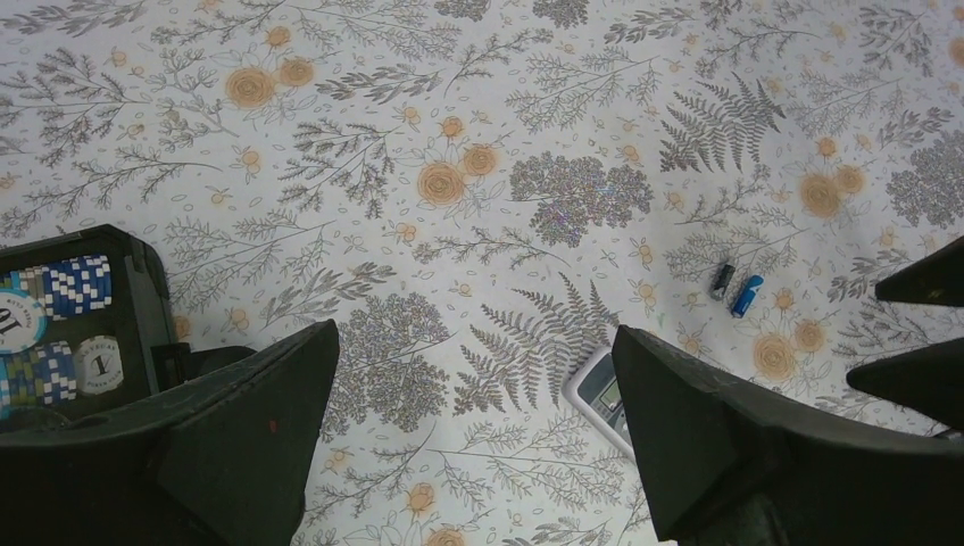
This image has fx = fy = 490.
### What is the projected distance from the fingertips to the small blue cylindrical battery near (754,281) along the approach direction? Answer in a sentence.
In the pointing direction, the distance still to close between the jaws and the small blue cylindrical battery near (754,281) is 7.5 inches.

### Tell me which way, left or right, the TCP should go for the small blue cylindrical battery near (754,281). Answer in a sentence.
To grasp the small blue cylindrical battery near (754,281), the jaws have to slide right.

